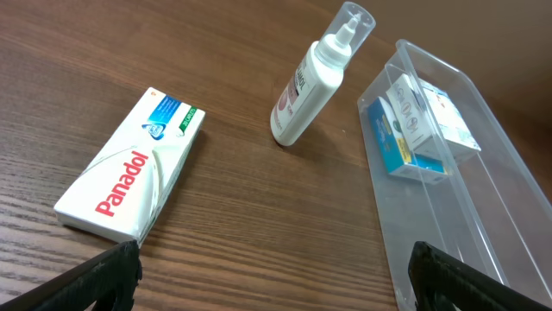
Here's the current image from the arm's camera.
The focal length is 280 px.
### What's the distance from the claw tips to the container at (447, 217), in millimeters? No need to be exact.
About 189 mm straight-line.

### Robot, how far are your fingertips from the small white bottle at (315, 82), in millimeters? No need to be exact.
171 mm in a straight line.

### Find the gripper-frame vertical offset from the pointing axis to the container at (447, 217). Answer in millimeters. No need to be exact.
It's 70 mm down.

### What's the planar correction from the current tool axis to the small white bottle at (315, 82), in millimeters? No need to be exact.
Go 32 mm right and 24 mm up.

